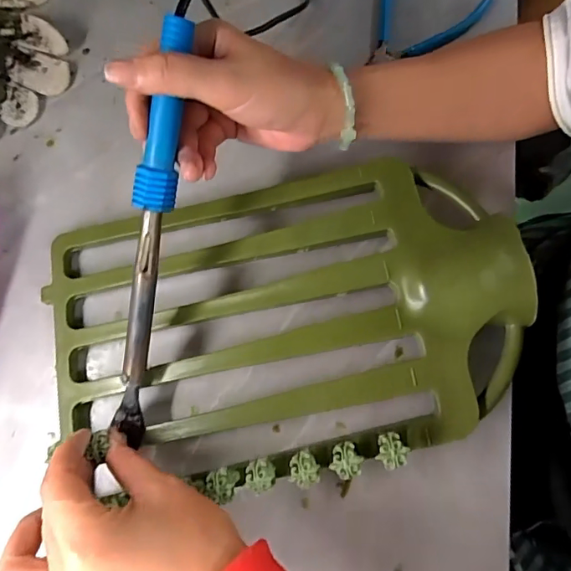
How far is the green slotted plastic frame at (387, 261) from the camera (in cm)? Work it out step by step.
Edges: (40, 295), (537, 295)
Physical span ≈ 34.1 cm
Apparent span = 537 − 40 = 497 px
Focal length ≈ 470 px
Distance from the camera = focal length × physical span / apparent span = 470 × 34.1 / 497 = 32.2 cm
